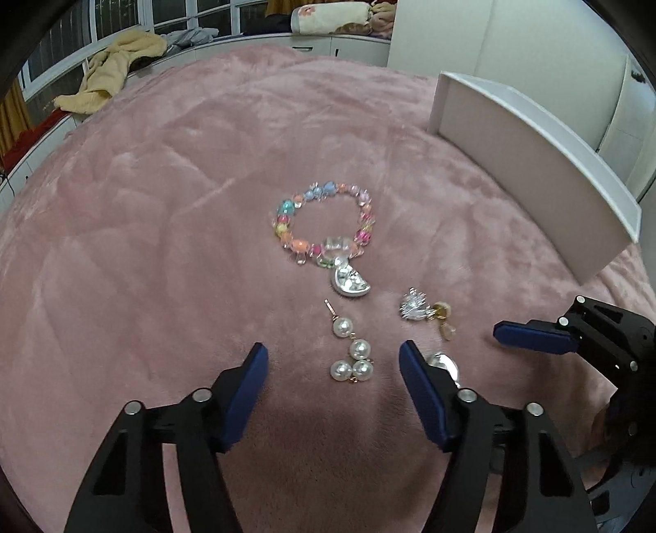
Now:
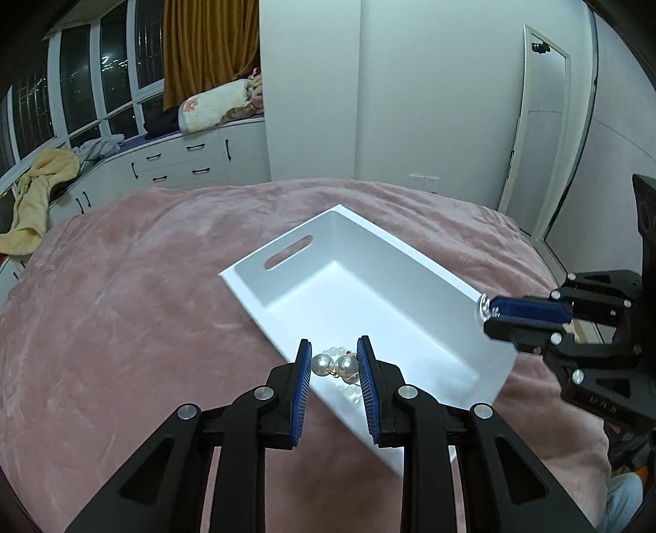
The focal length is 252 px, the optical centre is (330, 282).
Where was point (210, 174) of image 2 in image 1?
hidden
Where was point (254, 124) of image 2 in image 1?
[369, 42]
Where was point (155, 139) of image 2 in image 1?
[257, 35]
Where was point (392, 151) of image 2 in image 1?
hidden
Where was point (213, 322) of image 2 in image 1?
[398, 119]
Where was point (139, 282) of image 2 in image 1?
[296, 82]
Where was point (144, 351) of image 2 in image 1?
[311, 116]
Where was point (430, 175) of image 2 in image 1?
hidden
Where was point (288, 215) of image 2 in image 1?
hidden
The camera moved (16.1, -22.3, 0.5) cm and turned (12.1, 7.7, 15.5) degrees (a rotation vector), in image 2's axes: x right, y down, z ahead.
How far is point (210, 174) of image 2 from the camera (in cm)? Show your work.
Match in image 1: hidden, so can't triangulate
Estimated depth ≈ 133.5 cm
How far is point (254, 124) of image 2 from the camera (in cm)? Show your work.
Match in image 1: (369, 42)
Lens distortion: too large to triangulate
Estimated depth ≈ 111.9 cm
